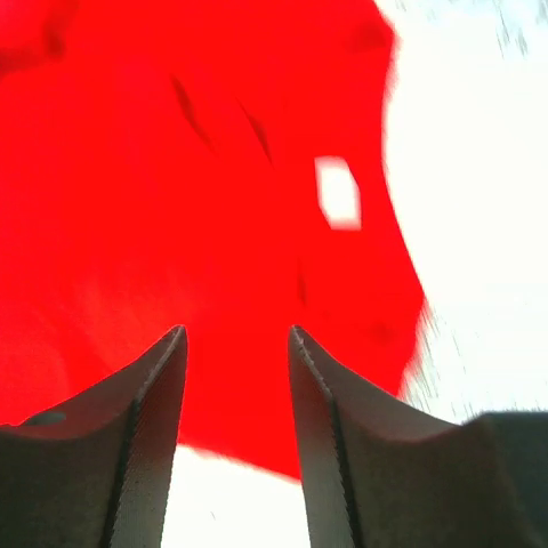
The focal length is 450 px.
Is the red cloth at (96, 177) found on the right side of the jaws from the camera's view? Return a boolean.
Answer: false
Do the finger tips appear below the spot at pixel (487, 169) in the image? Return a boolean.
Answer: true
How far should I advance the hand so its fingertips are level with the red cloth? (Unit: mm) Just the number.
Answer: 147
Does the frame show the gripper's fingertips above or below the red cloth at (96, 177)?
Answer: below
